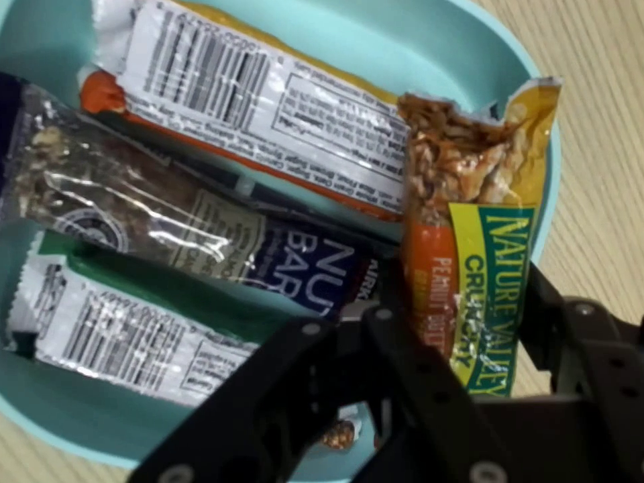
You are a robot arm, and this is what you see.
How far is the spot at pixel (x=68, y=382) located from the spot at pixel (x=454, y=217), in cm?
14.8 centimeters
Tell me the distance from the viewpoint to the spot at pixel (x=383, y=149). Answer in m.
0.157 meters
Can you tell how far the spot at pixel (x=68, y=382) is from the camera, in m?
0.185 meters
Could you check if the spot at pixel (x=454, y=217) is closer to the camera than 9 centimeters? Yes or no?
no
